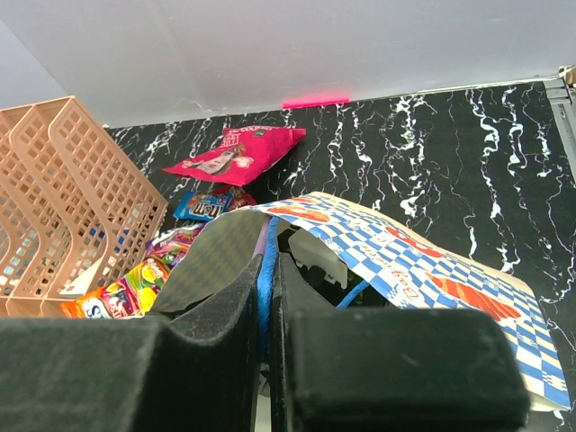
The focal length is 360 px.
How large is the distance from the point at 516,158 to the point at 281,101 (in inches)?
19.96

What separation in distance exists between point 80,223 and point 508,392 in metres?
0.712

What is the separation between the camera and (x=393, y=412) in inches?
1.14

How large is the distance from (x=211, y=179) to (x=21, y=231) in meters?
0.414

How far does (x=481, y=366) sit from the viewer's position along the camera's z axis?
1.23 inches

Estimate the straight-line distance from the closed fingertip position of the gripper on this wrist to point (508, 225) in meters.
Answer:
0.487

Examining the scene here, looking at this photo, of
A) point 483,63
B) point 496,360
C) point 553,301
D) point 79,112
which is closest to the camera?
point 496,360

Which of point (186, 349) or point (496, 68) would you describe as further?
point (496, 68)

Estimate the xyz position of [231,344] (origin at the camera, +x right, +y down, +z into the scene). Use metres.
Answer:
(-0.010, 0.023, 0.065)

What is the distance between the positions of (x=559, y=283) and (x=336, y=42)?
22.25 inches

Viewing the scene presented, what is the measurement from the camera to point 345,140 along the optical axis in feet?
2.322

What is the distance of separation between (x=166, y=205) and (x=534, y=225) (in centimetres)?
65.3

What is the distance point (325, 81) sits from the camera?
777mm

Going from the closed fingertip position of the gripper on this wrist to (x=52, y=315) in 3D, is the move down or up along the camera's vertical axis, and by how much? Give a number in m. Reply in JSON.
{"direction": "down", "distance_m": 0.137}

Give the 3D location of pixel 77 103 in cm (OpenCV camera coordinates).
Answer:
(-32.7, -18.0, 54.2)

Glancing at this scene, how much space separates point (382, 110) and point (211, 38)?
0.392m

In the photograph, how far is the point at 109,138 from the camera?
1.969ft

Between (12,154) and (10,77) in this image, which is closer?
(12,154)

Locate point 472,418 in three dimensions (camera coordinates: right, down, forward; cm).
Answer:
(1.5, 1.7, 2.9)

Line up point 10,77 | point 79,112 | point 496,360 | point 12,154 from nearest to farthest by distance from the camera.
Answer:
point 496,360 < point 79,112 < point 12,154 < point 10,77

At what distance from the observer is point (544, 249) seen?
47.5 centimetres

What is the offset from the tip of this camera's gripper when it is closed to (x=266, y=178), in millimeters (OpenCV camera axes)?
(-35, -98, 557)

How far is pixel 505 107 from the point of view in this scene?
2.099 ft

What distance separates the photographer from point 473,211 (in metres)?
0.538

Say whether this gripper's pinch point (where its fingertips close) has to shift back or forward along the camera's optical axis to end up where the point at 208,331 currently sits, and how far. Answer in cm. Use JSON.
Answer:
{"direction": "back", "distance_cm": 7.9}

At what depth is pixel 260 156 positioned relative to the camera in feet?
2.053

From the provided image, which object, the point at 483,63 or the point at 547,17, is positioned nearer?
the point at 547,17
